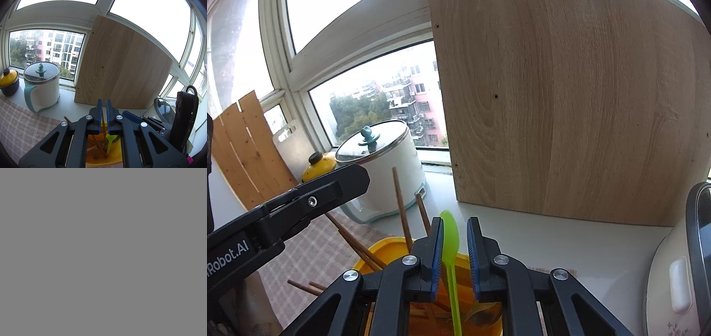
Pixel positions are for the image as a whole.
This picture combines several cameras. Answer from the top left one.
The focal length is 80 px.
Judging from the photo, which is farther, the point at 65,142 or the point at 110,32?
the point at 110,32

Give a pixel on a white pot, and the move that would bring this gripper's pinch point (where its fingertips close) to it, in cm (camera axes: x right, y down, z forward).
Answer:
[43,87], offset (-20.8, -1.2, 8.3)

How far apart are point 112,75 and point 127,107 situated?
245 mm

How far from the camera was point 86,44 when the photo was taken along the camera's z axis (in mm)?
277

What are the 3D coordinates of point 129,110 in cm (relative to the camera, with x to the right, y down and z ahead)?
(15.9, 18.3, 45.9)

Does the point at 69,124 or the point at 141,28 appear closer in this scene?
the point at 69,124

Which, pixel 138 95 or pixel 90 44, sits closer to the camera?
pixel 90 44

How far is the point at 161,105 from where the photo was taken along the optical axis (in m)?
0.382

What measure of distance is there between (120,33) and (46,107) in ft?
1.426

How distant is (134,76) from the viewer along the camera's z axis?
37.3 centimetres

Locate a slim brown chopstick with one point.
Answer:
(103, 116)

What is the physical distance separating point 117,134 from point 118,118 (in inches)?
0.69

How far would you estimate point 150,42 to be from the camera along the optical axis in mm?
310

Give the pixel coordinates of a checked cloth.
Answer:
(19, 122)

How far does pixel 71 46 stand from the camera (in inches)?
14.39

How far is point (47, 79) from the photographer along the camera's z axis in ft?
0.727

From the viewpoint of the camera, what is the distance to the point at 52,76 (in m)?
0.247

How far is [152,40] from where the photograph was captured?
0.379m

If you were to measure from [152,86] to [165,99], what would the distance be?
2.141 ft

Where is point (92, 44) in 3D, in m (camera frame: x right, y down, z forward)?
(-0.043, -0.141, 0.280)
